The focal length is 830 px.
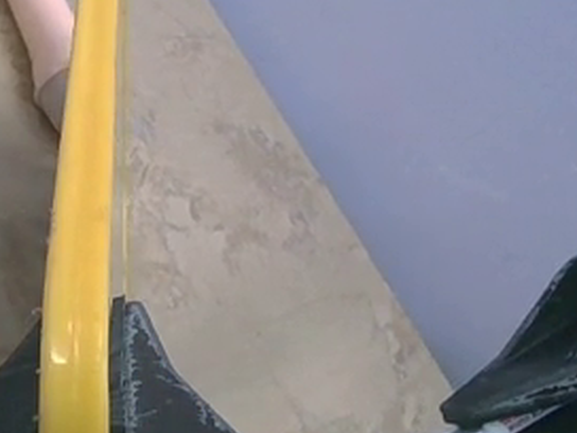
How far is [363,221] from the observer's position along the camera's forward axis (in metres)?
0.774

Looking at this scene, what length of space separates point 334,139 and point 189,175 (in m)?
0.229

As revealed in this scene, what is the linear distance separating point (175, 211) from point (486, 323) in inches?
12.99

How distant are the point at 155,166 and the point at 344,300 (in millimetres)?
195

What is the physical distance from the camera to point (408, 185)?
754 mm

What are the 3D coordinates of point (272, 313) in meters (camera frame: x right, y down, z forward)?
(-0.012, 0.065, 0.571)

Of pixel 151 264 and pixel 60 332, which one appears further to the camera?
pixel 151 264

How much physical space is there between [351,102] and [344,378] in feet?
0.891

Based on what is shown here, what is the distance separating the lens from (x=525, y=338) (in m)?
0.261

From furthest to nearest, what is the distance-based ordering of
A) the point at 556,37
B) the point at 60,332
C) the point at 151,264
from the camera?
the point at 556,37
the point at 151,264
the point at 60,332

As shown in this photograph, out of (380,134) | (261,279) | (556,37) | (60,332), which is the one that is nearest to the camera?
(60,332)

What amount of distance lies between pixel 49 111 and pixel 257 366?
0.203 m

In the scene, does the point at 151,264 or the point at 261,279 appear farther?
the point at 261,279

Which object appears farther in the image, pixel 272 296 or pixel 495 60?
pixel 495 60

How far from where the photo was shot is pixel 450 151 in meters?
0.736

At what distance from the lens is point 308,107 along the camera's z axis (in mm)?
779

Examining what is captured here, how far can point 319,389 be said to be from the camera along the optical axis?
0.566m

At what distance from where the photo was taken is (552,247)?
2.347ft

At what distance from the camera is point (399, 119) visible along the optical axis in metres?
0.748

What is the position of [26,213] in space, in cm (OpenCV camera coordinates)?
(-14.0, -0.2, 43.0)

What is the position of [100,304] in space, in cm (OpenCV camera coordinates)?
(-1.9, 0.9, 8.3)

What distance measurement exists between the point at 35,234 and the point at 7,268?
33 mm

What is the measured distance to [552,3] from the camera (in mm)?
686
